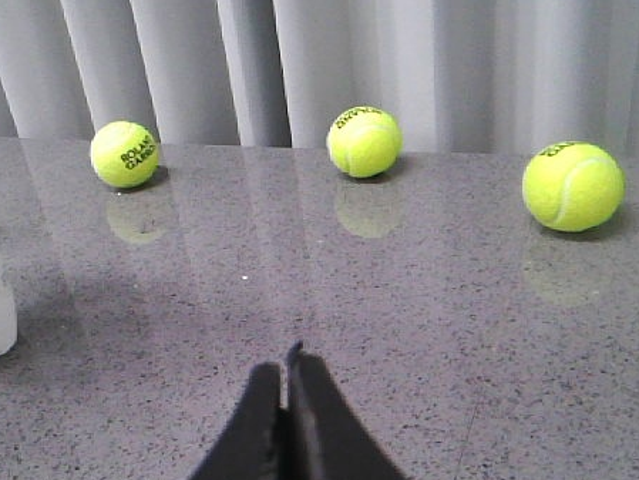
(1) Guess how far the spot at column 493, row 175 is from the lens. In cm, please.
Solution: 64.5
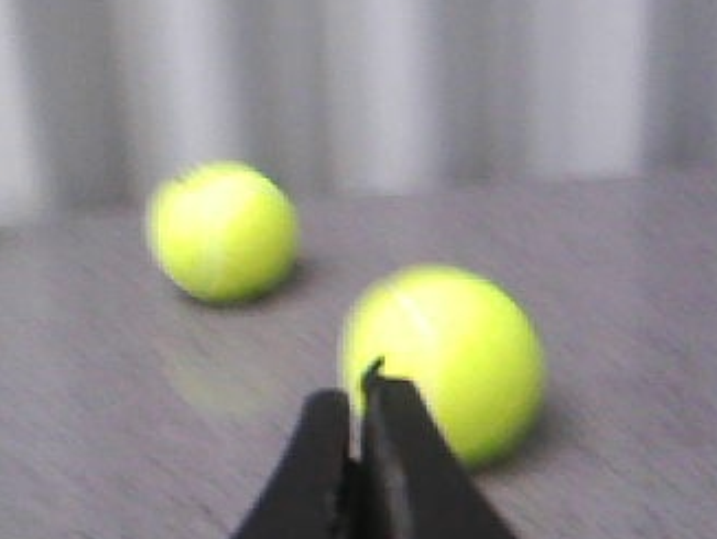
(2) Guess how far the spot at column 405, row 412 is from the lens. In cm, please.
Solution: 10.7
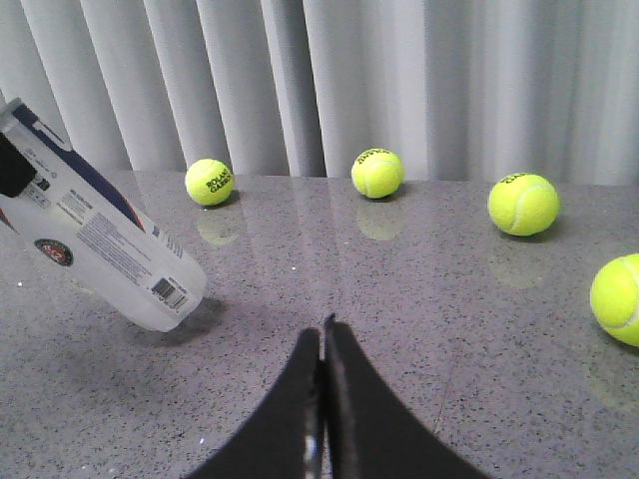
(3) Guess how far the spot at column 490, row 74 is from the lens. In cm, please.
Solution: 64.3
